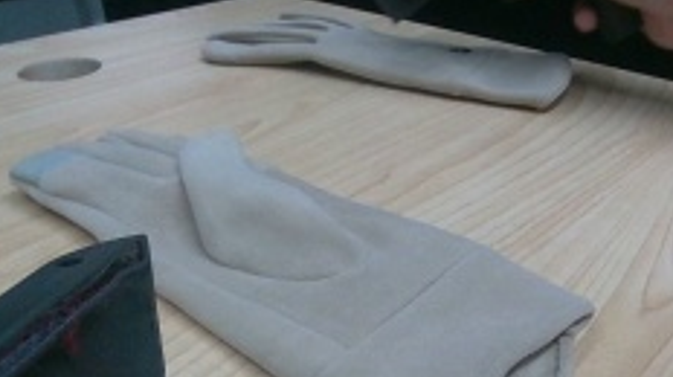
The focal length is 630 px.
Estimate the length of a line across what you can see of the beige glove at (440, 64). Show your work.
True span ≈ 23.8 cm
Opposite edges: (217, 33), (568, 83)
Apparent span = √((568 − 217)² + (83 − 33)²) = 355 px
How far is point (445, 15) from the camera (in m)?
0.556
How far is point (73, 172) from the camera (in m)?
0.258
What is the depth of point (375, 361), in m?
0.186
